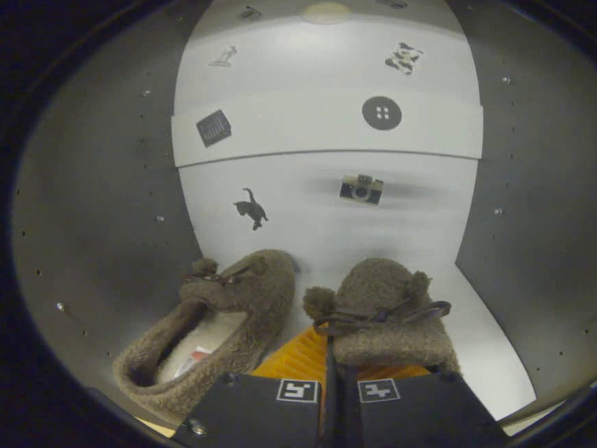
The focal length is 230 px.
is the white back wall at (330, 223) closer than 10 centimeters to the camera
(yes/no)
no

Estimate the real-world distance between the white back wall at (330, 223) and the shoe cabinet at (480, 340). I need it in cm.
21.8

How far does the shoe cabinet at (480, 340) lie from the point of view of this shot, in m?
0.133

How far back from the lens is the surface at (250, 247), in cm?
28.3

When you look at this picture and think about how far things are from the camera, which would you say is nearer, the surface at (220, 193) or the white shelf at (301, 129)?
white shelf at (301, 129)

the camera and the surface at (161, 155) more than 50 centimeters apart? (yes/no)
no

